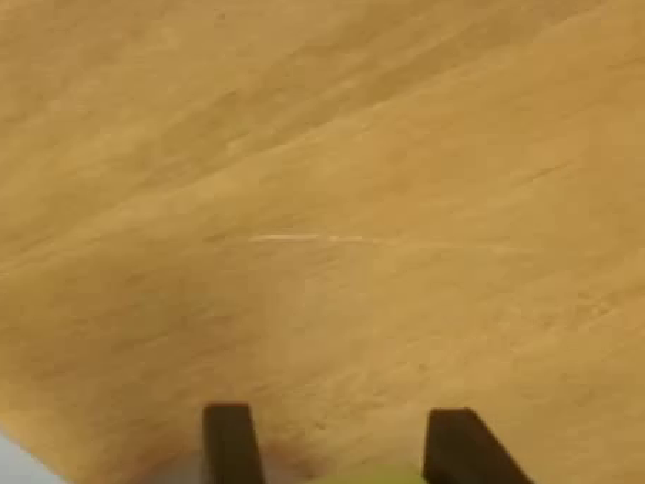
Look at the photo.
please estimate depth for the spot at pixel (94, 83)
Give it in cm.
about 25.0 cm
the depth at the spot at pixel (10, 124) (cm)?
about 24.5 cm
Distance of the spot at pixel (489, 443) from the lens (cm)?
about 15.5 cm
